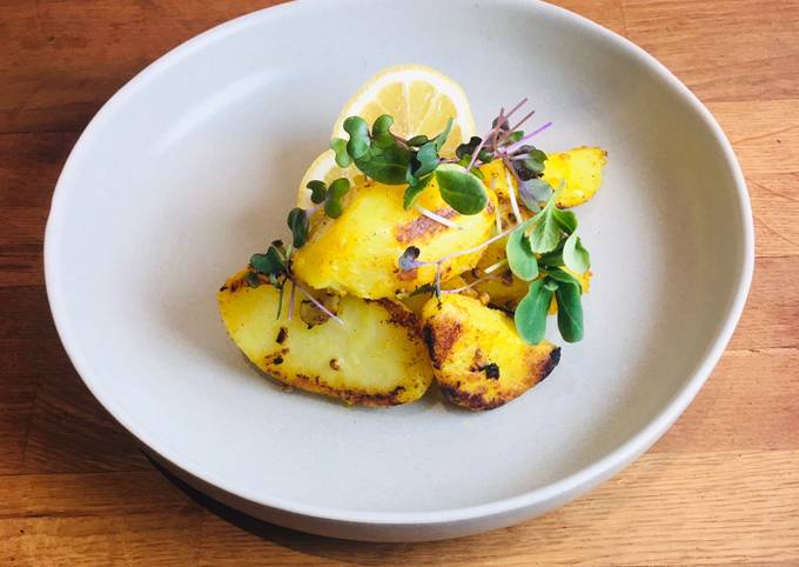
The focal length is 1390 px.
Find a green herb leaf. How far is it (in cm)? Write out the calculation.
Position in the image: (534, 313)
Edge pixels: (526, 341), (541, 280)
Span in pixels = √((541 − 526)² + (341 − 280)²) = 63 px
Physical span ≈ 2.2 cm
Distance = focal length × physical span ÷ span in pixels = 1390 × 2.2 ÷ 63 = 48.5 cm
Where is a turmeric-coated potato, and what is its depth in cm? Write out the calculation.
Position in the image: (330, 345)
Edge pixels: (220, 309), (431, 375)
Span in pixels = √((431 − 220)² + (375 − 309)²) = 221 px
Physical span ≈ 8.1 cm
Distance = focal length × physical span ÷ span in pixels = 1390 × 8.1 ÷ 221 = 50.9 cm
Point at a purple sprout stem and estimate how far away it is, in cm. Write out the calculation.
Position in the image: (317, 302)
Edge pixels: (291, 280), (343, 324)
Span in pixels = √((343 − 291)² + (324 − 280)²) = 68 px
Physical span ≈ 2.5 cm
Distance = focal length × physical span ÷ span in pixels = 1390 × 2.5 ÷ 68 = 51.1 cm
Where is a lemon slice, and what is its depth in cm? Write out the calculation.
Position in the image: (413, 104)
Edge pixels: (353, 97), (470, 112)
Span in pixels = √((470 − 353)² + (112 − 97)²) = 118 px
Physical span ≈ 4.7 cm
Distance = focal length × physical span ÷ span in pixels = 1390 × 4.7 ÷ 118 = 55.4 cm
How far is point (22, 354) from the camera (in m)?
0.560
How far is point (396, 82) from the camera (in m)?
0.548
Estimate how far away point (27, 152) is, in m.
0.627
